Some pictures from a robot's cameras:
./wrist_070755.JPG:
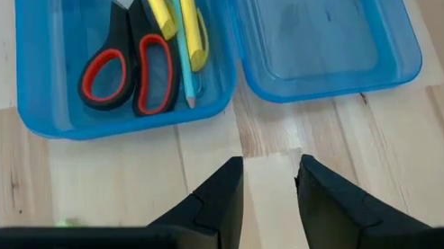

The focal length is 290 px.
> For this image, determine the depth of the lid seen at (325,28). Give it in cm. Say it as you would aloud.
twenty-four centimetres
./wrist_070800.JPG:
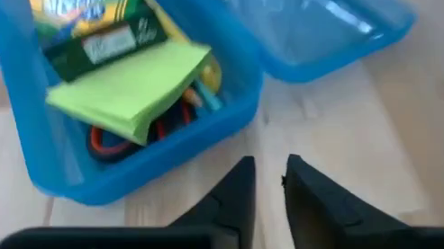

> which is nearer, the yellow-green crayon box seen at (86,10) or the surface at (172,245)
the surface at (172,245)
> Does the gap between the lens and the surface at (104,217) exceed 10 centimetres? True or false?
true
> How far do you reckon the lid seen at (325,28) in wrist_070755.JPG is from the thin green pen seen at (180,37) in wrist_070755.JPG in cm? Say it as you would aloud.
twelve centimetres
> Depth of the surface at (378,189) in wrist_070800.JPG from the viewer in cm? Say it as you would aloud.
seventeen centimetres
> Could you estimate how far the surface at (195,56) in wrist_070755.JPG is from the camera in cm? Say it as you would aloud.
twenty-two centimetres
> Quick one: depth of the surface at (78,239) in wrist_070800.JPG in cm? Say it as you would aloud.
four centimetres
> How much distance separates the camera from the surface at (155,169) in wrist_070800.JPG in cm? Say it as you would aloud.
eighteen centimetres
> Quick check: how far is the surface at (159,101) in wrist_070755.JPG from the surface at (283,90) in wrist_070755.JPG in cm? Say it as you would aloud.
nine centimetres
